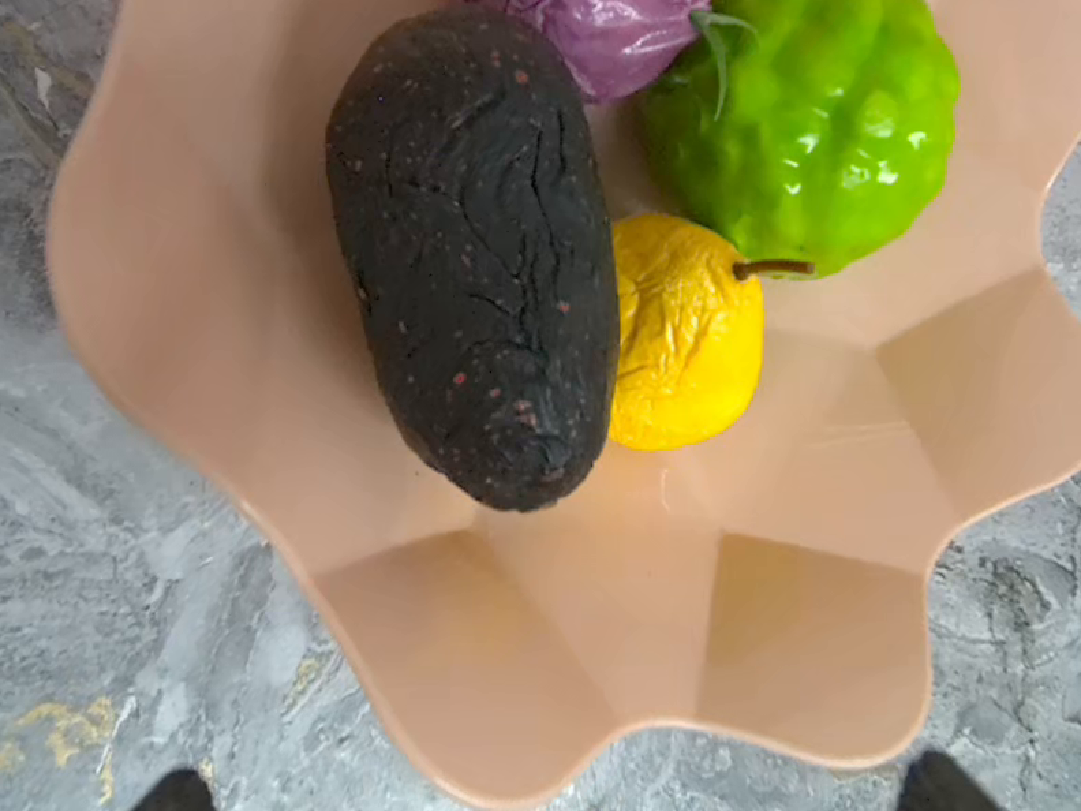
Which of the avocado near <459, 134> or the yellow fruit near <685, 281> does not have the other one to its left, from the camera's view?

the avocado

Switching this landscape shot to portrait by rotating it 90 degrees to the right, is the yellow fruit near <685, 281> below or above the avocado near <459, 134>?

below

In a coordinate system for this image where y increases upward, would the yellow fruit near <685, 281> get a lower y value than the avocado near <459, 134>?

yes

